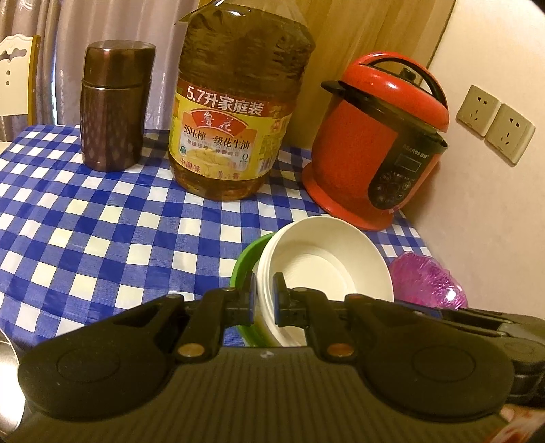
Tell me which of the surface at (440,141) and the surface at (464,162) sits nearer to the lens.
the surface at (440,141)
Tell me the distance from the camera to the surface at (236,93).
around 26.2 cm
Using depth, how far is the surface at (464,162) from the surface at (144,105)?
around 58.1 cm
